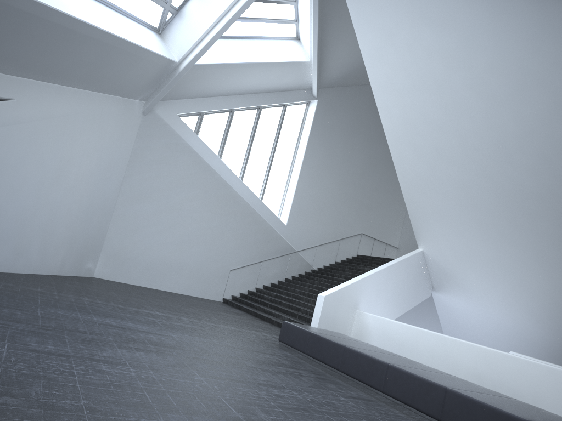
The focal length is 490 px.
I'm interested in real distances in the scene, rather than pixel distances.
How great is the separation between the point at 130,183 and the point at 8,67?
6.70m

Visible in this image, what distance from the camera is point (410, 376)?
6.87 meters

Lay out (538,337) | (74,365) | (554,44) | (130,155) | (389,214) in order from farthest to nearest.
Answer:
1. (389,214)
2. (130,155)
3. (538,337)
4. (554,44)
5. (74,365)

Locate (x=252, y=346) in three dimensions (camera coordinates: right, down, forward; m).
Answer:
(-0.55, 2.65, 9.46)

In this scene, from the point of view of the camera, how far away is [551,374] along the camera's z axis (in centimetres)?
893

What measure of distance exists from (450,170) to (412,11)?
4.42 m

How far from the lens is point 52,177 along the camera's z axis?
1203 centimetres

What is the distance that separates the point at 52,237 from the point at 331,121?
13.8 metres

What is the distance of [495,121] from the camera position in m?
10.6

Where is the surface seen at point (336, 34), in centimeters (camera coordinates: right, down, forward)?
(203, -640, 1772)

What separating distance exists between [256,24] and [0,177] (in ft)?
33.2

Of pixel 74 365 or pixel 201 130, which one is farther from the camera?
pixel 201 130

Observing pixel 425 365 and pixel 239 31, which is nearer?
pixel 425 365

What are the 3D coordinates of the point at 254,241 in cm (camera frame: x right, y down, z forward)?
(-109, 127, 1991)

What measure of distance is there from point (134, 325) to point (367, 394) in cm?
406

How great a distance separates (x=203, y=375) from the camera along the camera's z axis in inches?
238

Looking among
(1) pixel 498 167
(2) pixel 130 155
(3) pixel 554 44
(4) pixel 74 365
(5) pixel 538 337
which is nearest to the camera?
(4) pixel 74 365

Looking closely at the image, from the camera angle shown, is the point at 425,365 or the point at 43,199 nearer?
the point at 425,365

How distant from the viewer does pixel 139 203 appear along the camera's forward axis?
16.4 m

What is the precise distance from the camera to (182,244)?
57.9 feet

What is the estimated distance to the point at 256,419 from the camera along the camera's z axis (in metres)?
4.79

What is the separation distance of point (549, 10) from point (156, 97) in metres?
11.4

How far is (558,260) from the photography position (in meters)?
11.5
